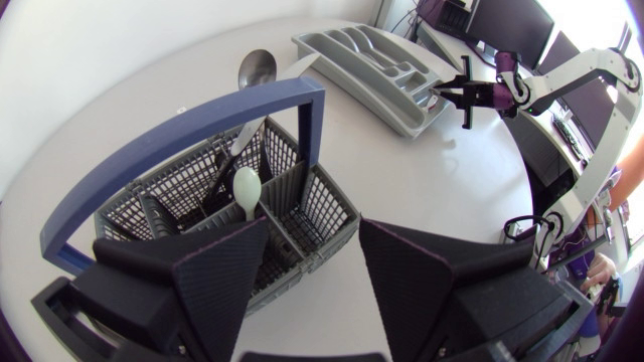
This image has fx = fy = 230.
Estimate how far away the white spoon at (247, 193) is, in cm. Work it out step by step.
Actual size ≈ 2.2 cm
Opposite edges: (233, 193), (261, 193)
Apparent size = 261 - 233 = 28 px
Distance = focal length * actual size / apparent size = 230 * 2.2 / 28 = 18.1 cm
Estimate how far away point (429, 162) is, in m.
0.390
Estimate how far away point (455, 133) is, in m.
0.456
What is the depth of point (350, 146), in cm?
38.4
